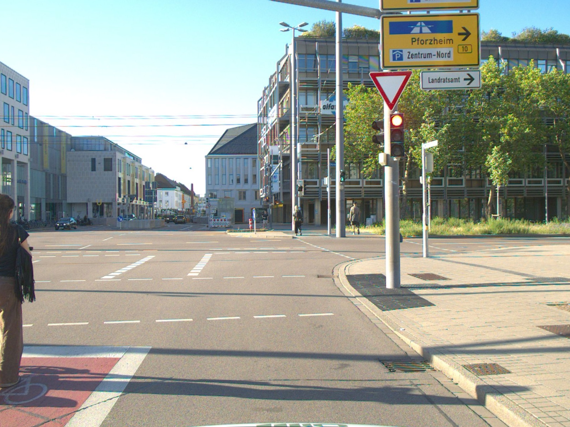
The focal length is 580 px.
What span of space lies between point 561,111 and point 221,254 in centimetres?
5334

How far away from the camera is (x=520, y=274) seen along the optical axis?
13.0 metres

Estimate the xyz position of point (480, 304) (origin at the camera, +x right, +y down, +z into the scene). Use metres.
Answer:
(3.01, 1.34, 8.97)

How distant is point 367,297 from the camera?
10.2 meters

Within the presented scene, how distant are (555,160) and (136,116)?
5539cm

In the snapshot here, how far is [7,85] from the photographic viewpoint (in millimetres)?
77376

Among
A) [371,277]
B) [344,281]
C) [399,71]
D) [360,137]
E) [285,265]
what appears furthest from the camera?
[360,137]

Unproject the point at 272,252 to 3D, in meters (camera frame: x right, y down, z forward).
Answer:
(-0.44, 1.32, 20.54)

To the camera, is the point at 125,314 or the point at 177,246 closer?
the point at 125,314

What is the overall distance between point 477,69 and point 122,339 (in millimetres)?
8188

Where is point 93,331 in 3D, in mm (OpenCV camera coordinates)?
(-2417, 1419, 7205)

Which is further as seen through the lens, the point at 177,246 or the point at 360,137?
the point at 360,137

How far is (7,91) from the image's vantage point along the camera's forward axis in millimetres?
77306

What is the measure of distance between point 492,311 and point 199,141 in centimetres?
3018

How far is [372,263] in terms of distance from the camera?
1611 centimetres

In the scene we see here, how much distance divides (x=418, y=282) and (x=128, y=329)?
6680 millimetres

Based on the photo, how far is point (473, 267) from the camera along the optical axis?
14574mm

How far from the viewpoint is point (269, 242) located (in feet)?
85.0

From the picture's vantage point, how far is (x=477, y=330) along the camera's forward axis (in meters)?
7.25

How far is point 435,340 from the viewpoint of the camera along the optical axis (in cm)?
675

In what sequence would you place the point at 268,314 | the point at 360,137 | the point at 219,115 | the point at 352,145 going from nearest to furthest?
the point at 268,314 < the point at 219,115 < the point at 360,137 < the point at 352,145

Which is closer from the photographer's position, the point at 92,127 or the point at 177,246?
the point at 177,246

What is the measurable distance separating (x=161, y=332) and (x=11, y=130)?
266 ft
